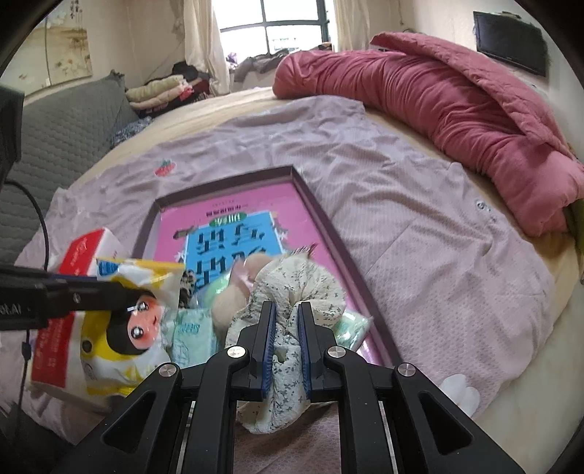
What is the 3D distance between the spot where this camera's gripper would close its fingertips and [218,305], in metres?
0.045

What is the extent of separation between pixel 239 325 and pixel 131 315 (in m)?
0.071

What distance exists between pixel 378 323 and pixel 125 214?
45.7 centimetres

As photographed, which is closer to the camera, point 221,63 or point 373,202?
point 373,202

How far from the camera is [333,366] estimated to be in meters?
0.072

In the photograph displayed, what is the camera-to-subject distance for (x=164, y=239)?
274mm

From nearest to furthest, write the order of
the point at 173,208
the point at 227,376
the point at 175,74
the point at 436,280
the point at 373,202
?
the point at 227,376 < the point at 436,280 < the point at 373,202 < the point at 173,208 < the point at 175,74

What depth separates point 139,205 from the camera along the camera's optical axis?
367 millimetres

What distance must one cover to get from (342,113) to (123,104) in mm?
1725

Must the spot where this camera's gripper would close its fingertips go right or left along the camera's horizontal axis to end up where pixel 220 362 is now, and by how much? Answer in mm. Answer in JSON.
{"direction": "left", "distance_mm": 25}

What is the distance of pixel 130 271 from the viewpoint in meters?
0.121

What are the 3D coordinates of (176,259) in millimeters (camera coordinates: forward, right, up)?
(247, -134, -12)

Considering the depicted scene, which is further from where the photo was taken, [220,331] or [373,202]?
[373,202]

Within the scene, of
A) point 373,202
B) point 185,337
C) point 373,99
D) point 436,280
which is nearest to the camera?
point 185,337

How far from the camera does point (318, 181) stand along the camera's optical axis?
1.004 ft

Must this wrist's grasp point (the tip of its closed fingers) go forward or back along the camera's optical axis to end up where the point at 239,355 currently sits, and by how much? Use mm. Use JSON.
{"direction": "back", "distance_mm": 56}

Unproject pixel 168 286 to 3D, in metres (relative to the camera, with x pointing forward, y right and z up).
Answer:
(0.133, -0.080, -0.025)

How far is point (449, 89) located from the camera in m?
0.307

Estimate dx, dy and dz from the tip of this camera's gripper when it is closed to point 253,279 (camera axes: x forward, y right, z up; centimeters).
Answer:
(1.0, -2.3, 1.8)

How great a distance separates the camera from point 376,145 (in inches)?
14.79

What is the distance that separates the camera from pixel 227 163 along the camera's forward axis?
1.351 ft

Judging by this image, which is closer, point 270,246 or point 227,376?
point 227,376

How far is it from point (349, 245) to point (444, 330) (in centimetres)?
13.0

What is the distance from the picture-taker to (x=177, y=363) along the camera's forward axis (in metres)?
0.113

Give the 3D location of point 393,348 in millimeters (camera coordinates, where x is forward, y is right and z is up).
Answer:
(134, 73, -69)

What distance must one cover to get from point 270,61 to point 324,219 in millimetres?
2897

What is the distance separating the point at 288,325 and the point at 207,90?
251.2cm
